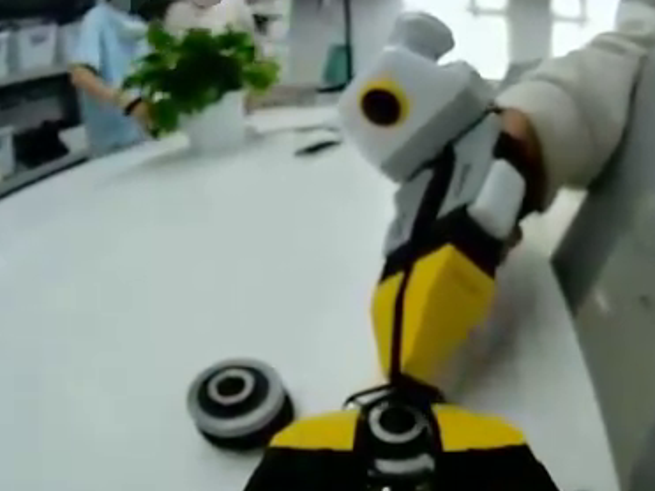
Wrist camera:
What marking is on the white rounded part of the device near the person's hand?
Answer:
A dark circle with a yellow ring
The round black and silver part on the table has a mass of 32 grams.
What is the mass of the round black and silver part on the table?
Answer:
32 grams
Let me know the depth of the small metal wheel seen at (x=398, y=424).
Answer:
119 millimetres.
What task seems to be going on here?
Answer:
A person seems to be handling a yellow, white and black device over a white table, perhaps to work with the round metal part on it.
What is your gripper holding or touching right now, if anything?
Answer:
The gripper doesn't clearly appear to be holding anything.
